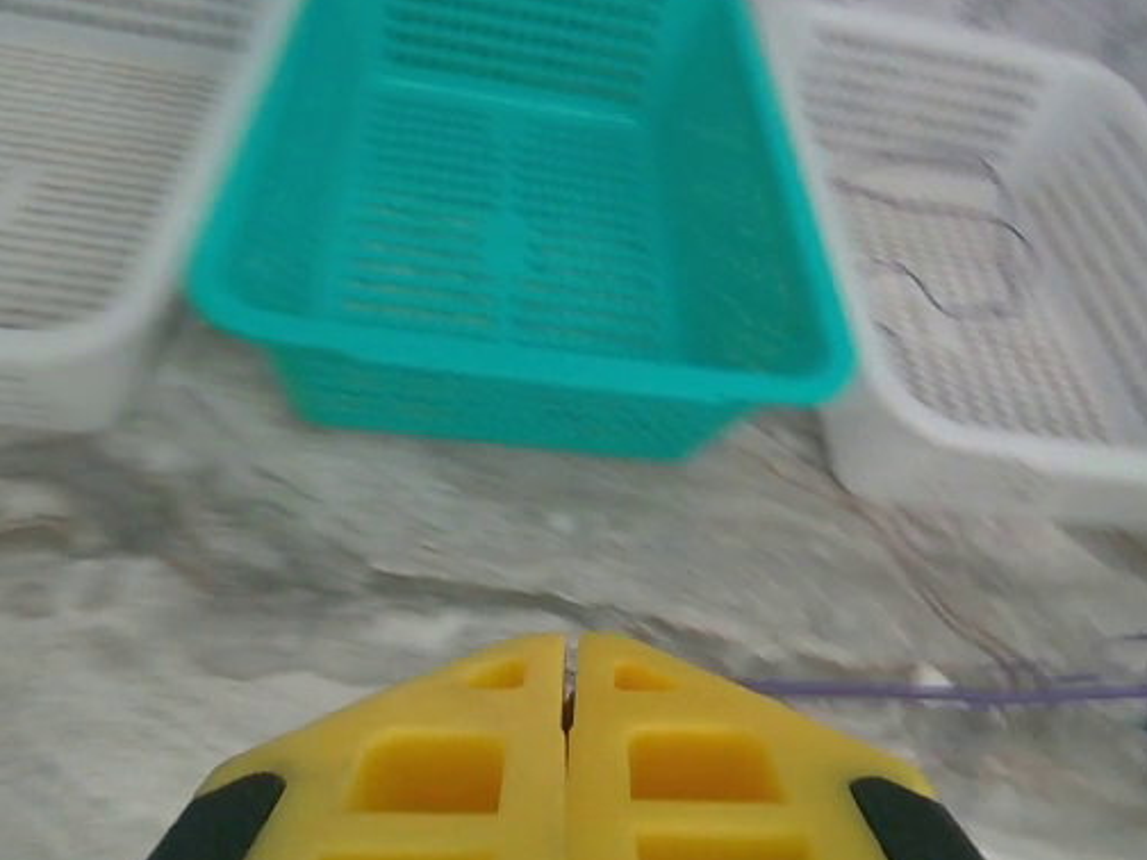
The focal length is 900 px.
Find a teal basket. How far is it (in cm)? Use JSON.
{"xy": [513, 217], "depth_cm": 52.8}
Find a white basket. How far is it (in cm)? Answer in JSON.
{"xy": [53, 23], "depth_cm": 53.7}
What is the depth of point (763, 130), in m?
0.460
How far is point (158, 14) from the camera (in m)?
0.536
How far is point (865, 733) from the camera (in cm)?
36.8
